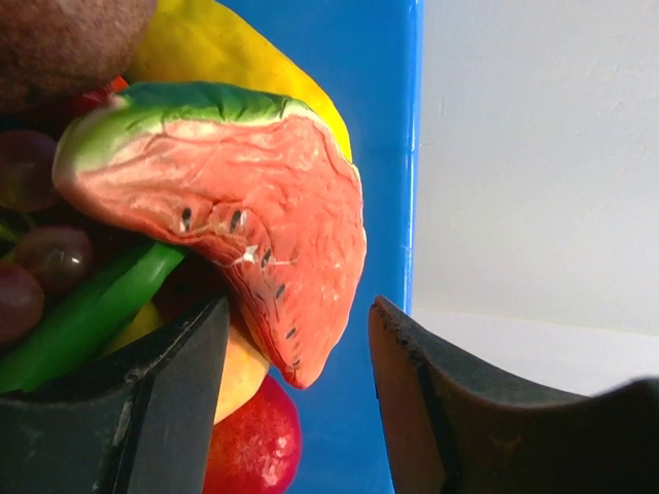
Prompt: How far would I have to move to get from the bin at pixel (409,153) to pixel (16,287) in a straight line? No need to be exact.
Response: Approximately 7 inches

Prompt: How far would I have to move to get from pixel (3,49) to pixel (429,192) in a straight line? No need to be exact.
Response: Approximately 15 inches

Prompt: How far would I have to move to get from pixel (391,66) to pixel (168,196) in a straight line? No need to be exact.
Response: Approximately 6 inches

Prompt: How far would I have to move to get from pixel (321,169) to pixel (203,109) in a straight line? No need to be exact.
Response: Approximately 2 inches

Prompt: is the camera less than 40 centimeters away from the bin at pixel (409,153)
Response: Yep

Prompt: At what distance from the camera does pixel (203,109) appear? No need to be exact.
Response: Approximately 4 inches

